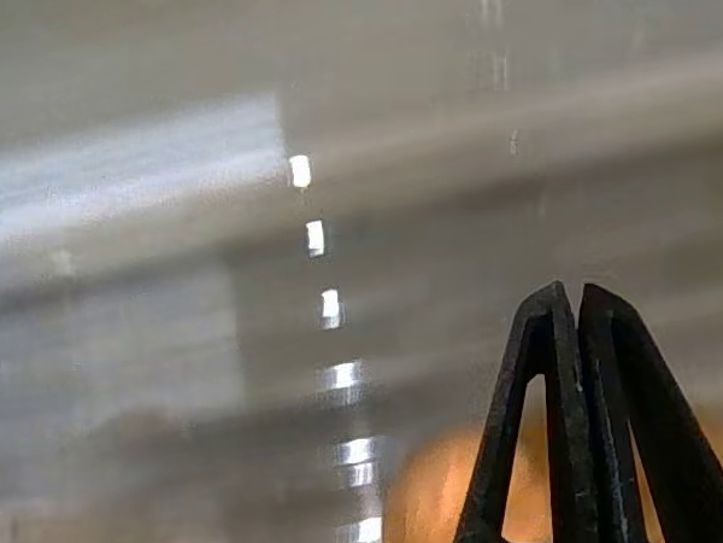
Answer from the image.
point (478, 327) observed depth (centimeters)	25.2
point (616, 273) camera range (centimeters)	24.4
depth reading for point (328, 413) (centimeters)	26.2
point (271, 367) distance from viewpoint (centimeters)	27.0
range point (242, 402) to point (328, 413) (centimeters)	3.0
